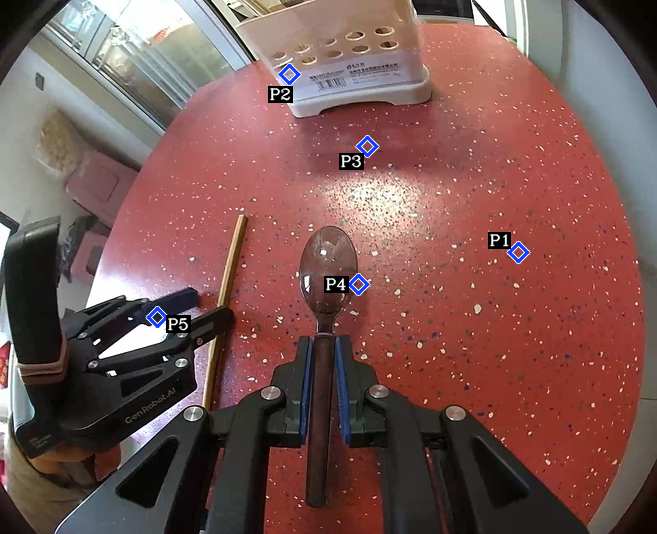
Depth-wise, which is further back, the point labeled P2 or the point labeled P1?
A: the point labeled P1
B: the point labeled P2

B: the point labeled P2

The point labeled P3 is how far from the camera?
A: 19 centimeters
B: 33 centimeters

A: 19 centimeters

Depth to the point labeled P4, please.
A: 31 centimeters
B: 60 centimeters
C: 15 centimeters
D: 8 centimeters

C: 15 centimeters

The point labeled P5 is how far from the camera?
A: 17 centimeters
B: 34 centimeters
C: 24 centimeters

A: 17 centimeters

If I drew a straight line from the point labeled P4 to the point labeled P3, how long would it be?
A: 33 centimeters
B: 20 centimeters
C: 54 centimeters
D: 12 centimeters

D: 12 centimeters

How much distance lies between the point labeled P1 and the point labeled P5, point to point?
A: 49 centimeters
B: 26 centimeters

B: 26 centimeters

